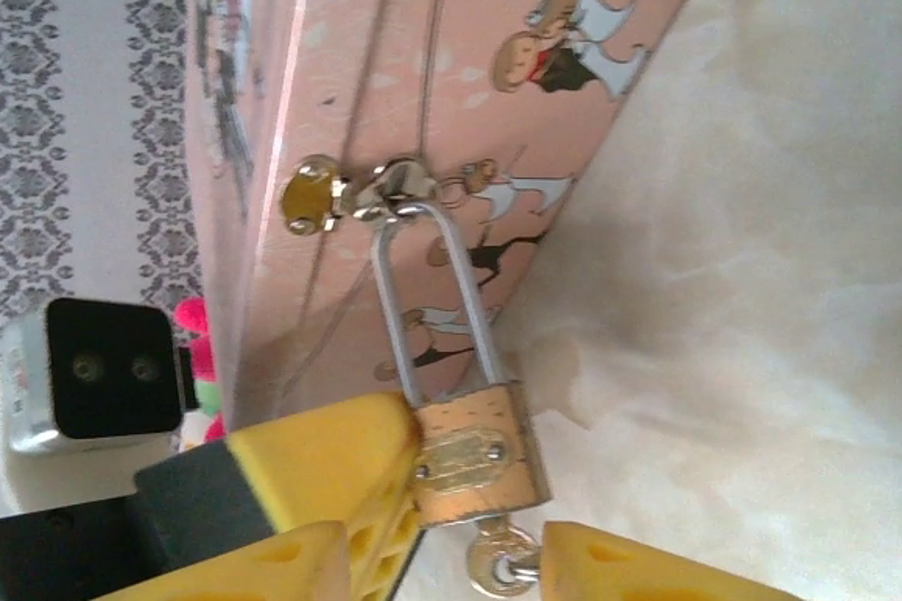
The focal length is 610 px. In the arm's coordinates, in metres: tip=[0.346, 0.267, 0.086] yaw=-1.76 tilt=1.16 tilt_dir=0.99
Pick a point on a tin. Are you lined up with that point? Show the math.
Tin: pixel (348, 128)
Going straight down, the gripper lands at: (760, 473)
Offset right in the image ≈ -0.041 m
Offset up in the image ≈ 0.071 m
Image right, in the arm's axes = (cos(yaw), sin(yaw)) = (cos(-1.76), sin(-1.76)) = (-0.188, -0.982)
Image up, in the arm's axes = (-sin(yaw), cos(yaw)) = (0.982, -0.188)
Move = offset right × image right + offset up × image up = -0.041 × (-0.188, -0.982) + 0.071 × (0.982, -0.188) = (0.077, 0.027) m
New position = tip + move = (0.346, 0.267) + (0.077, 0.027) = (0.423, 0.294) m
Distance to move = √(0.077² + 0.027²) = 0.082 m
Lined up (within 0.02 m)? 0.082 ≥ 0.02, so no
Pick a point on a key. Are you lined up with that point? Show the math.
Key: pixel (496, 564)
Going straight down, the gripper lands at: (760, 473)
Offset right in the image ≈ -0.014 m
Offset up in the image ≈ -0.013 m
Image right, in the arm's axes = (cos(yaw), sin(yaw)) = (cos(-1.76), sin(-1.76)) = (-0.188, -0.982)
Image up, in the arm's axes = (-sin(yaw), cos(yaw)) = (0.982, -0.188)
Move = offset right × image right + offset up × image up = -0.014 × (-0.188, -0.982) + (-0.013) × (0.982, -0.188) = (-0.010, 0.016) m
New position = tip + move = (0.346, 0.267) + (-0.010, 0.016) = (0.336, 0.283) m
Distance to move = √((-0.010)² + 0.016²) = 0.019 m
Lined up (within 0.02 m)? 0.019 < 0.02, so yes
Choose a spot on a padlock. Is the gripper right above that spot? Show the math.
Padlock: pixel (480, 455)
Going straight down, the gripper lands at: (760, 473)
Offset right in the image ≈ -0.019 m
Offset up in the image ≈ 0.007 m
Image right, in the arm's axes = (cos(yaw), sin(yaw)) = (cos(-1.76), sin(-1.76)) = (-0.188, -0.982)
Image up, in the arm's axes = (-sin(yaw), cos(yaw)) = (0.982, -0.188)
Move = offset right × image right + offset up × image up = -0.019 × (-0.188, -0.982) + 0.007 × (0.982, -0.188) = (0.010, 0.017) m
New position = tip + move = (0.346, 0.267) + (0.010, 0.017) = (0.356, 0.284) m
Distance to move = √(0.010² + 0.017²) = 0.01972 m
Lined up (within 0.02 m)? 0.01972 < 0.02, so yes
